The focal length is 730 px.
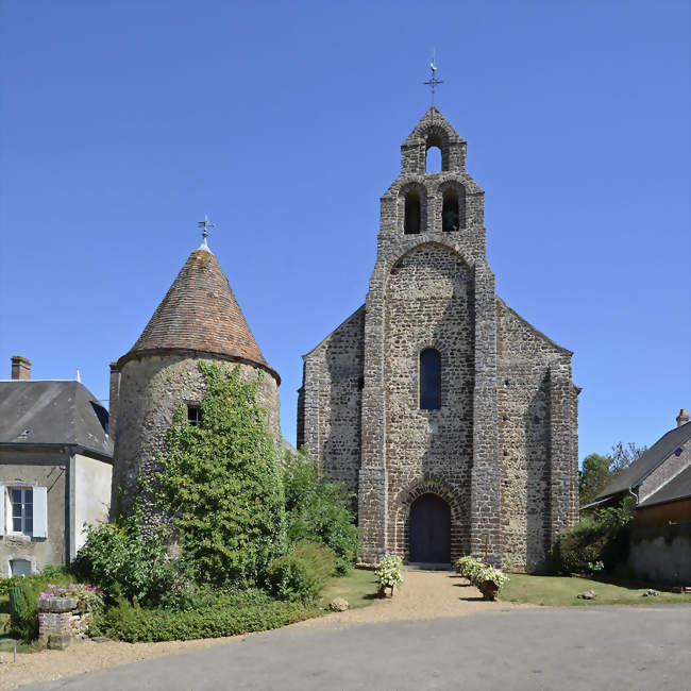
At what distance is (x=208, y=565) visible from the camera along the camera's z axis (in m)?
13.5

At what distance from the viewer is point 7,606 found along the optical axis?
14453 millimetres

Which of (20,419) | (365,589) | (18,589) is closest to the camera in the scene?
(18,589)

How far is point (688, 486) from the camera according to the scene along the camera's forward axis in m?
18.4

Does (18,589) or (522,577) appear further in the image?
(522,577)

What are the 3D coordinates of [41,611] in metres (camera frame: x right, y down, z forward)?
(-4.82, 4.23, 11.58)

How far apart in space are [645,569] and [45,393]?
1644 cm

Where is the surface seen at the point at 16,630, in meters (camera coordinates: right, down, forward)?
(-5.40, 4.68, 11.97)

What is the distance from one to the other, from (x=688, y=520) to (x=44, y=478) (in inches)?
611

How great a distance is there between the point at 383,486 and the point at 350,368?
3.76 metres

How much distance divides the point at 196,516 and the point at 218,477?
0.81m

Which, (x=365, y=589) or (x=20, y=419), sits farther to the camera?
(x=20, y=419)

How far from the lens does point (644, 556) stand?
18.2 metres

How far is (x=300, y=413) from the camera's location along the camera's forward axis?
22.5 m

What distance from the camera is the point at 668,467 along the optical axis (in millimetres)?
22141

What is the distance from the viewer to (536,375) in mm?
21469

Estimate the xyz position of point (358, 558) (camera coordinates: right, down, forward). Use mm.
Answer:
(375, 6007, 20562)

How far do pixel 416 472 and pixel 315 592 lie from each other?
7903mm

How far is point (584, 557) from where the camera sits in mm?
19406

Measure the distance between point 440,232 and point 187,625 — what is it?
47.6 ft

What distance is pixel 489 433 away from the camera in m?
20.8

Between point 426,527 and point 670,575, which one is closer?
point 670,575

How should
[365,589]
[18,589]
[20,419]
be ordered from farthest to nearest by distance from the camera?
[20,419], [365,589], [18,589]
